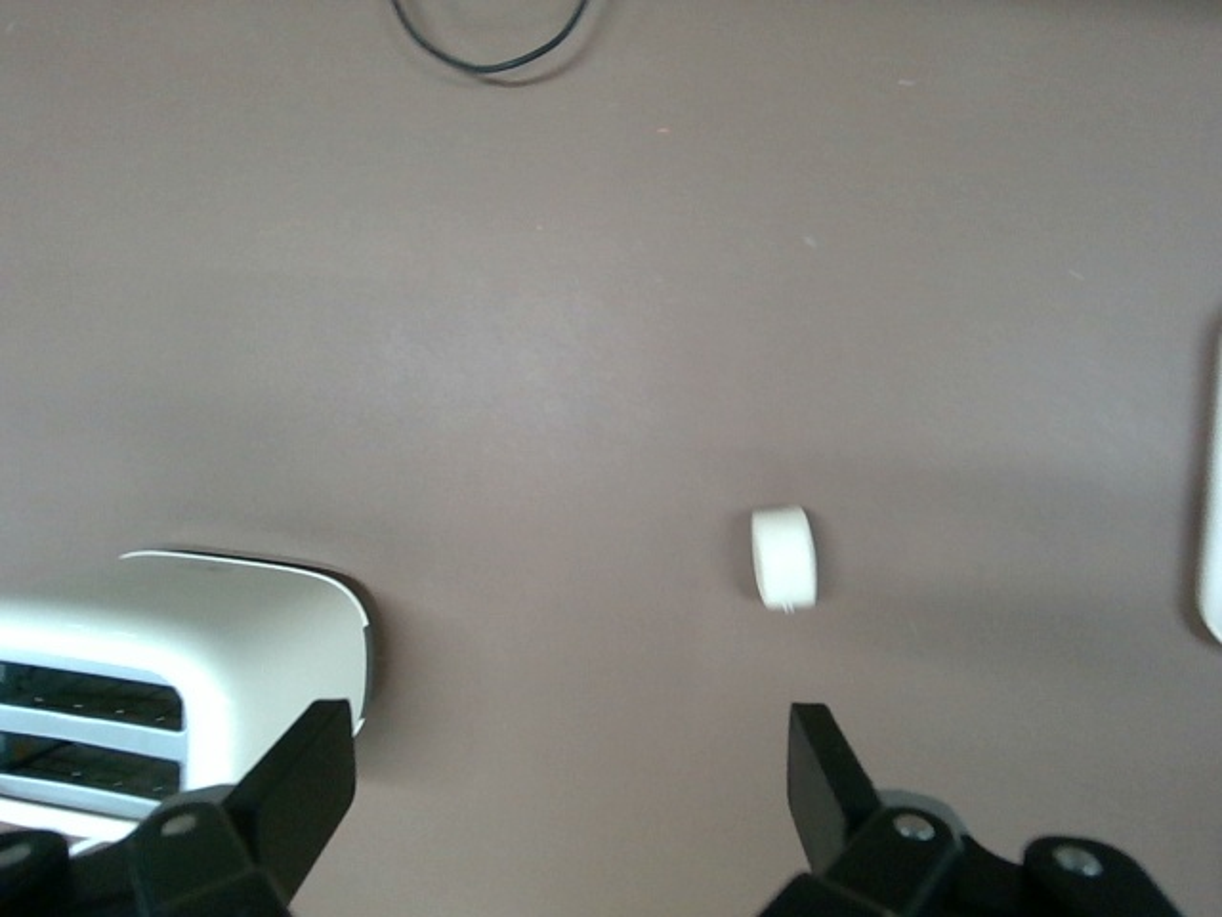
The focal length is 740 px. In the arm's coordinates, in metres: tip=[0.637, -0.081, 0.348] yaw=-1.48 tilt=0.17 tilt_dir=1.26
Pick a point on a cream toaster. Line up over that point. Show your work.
Cream toaster: pixel (174, 652)
Where the gripper would land: (683, 545)
Gap right in the image ≈ -0.265 m
Gap up in the image ≈ -0.038 m
Image right, in the arm's axes = (cos(yaw), sin(yaw)) = (cos(-1.48), sin(-1.48)) = (0.091, -0.996)
Image up, in the arm's axes = (-sin(yaw), cos(yaw)) = (0.996, 0.091)
Move = gap right × image right + gap up × image up = -0.265 × (0.091, -0.996) + (-0.038) × (0.996, 0.091) = (-0.062, 0.260) m
Goal = tip + move = (0.637, -0.081) + (-0.062, 0.260) = (0.575, 0.179) m
Distance to move = √((-0.062)² + 0.260²) = 0.267 m
Lined up already (within 0.02 m)? 0.267 ≥ 0.02, so no
